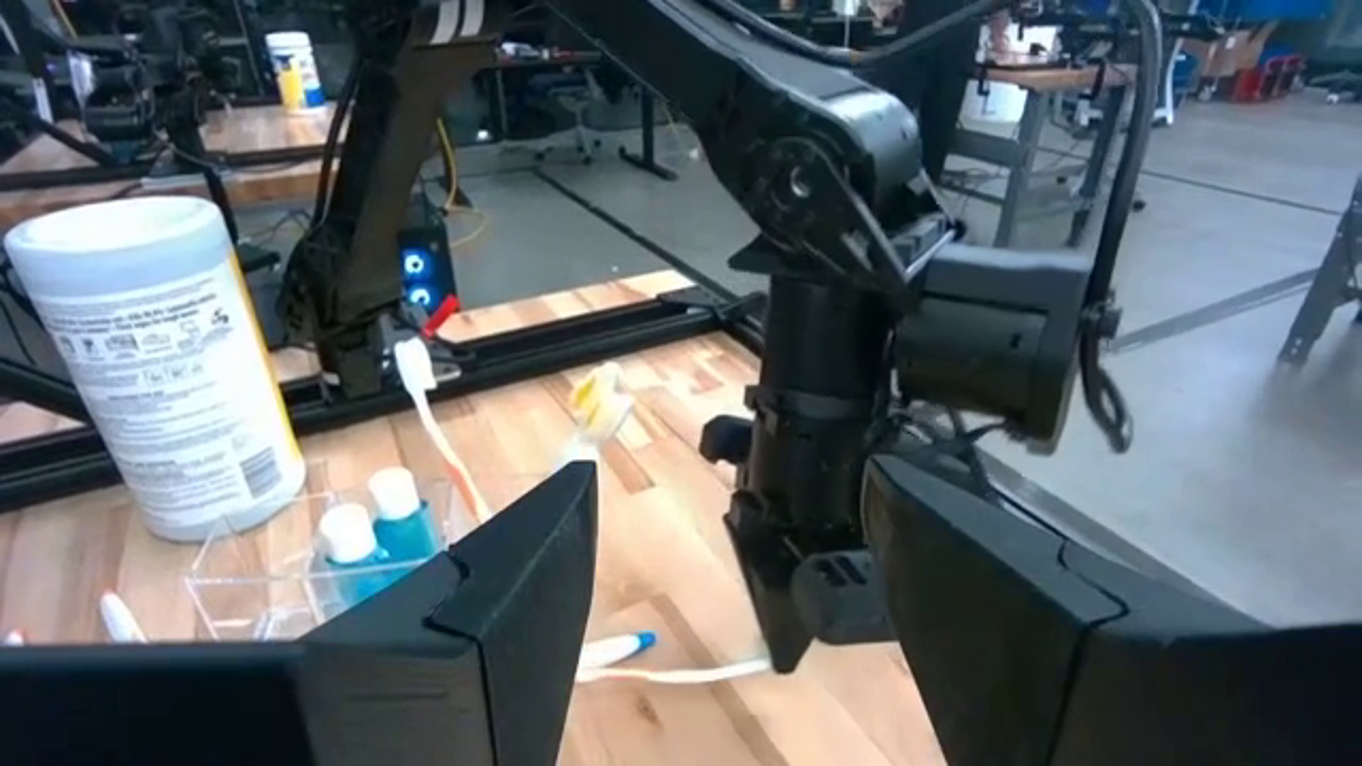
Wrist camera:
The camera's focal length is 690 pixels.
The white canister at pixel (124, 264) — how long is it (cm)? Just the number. 21.8
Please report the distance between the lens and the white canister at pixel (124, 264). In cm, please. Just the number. 38.6
